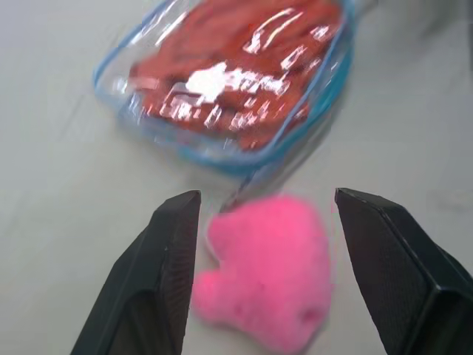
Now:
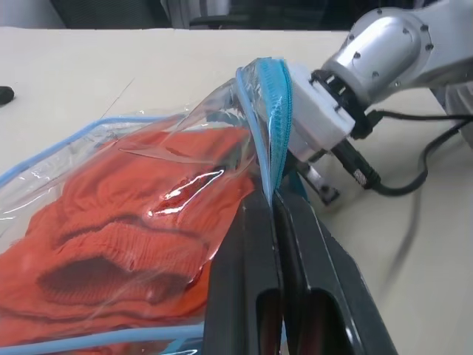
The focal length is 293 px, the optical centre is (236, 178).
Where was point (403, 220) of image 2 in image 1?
[402, 29]
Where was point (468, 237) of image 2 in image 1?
[450, 38]
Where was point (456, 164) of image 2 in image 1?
out of view
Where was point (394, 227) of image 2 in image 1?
[393, 34]
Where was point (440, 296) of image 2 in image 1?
[412, 73]
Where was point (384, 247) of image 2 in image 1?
[382, 47]
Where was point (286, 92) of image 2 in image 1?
out of view
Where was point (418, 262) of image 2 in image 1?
[404, 55]
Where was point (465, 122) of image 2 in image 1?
out of view
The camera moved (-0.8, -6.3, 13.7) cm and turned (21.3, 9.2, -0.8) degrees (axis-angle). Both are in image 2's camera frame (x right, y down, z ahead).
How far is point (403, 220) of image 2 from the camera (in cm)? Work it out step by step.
Same point in image 1: (402, 29)
Lens distortion: small
Without the rotation = (402, 29) rotated by (-21.3, -9.2, 0.8) degrees = (333, 156)
Disparity in x = 333 − 403 = -70 px
Pixels from centre = 333 − 236 = 97 px
Depth = (focal length × move right − pixels from centre × move ahead) / disparity = (293 × (-0.8) − 97 × 13.7) / (-70) = (-234.4 − 1328.9) / (-70) = -1563.3 / (-70) = 22.3 cm
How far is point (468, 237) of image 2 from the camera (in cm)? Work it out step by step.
Same point in image 1: (450, 38)
Lens distortion: small
Without the rotation = (450, 38) rotated by (-21.3, -9.2, 0.8) degrees = (371, 165)
Disparity in x = 371 − 468 = -97 px
Pixels from centre = 371 − 236 = 135 px
Depth = (focal length × move right − pixels from centre × move ahead) / disparity = (293 × (-0.8) − 135 × 13.7) / (-97) = (-234.4 − 1849.5) / (-97) = -2083.9 / (-97) = 21.5 cm
